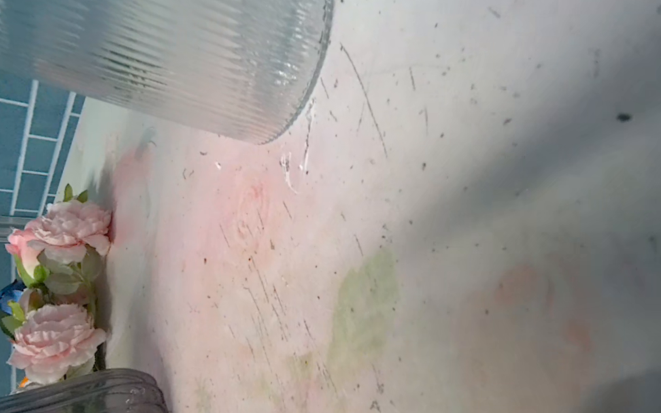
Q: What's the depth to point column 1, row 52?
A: 15.8cm
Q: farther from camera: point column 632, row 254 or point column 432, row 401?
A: Point column 432, row 401
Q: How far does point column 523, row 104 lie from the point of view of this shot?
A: 12.1cm
